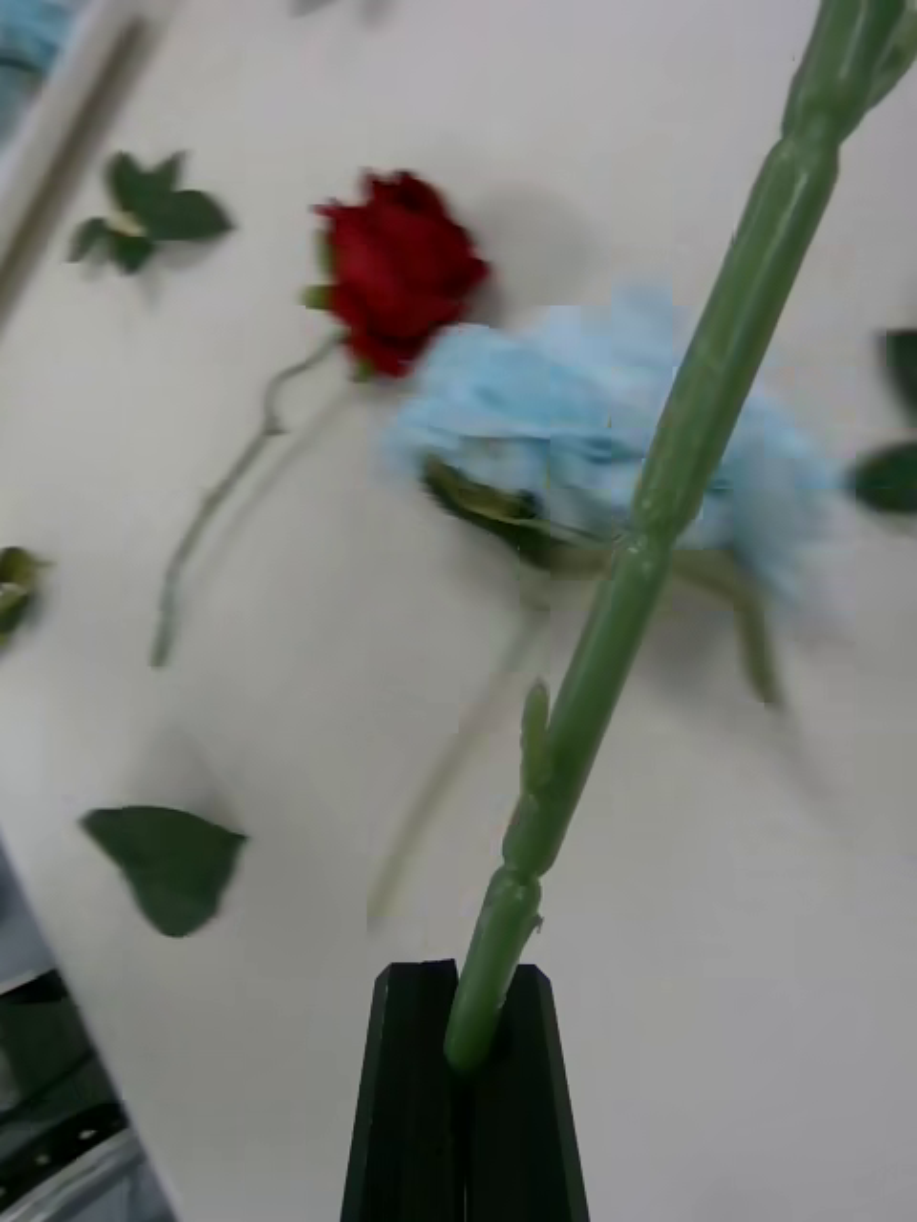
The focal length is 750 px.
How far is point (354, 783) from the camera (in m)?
0.370
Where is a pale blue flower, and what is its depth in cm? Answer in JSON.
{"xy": [574, 413], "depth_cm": 24.6}
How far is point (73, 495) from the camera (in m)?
0.533
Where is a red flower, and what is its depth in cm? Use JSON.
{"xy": [402, 264], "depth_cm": 32.5}
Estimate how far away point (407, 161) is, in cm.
40.6
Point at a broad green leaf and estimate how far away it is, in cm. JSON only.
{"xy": [176, 871], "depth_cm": 40.1}
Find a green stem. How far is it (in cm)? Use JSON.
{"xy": [272, 426], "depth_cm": 43.3}
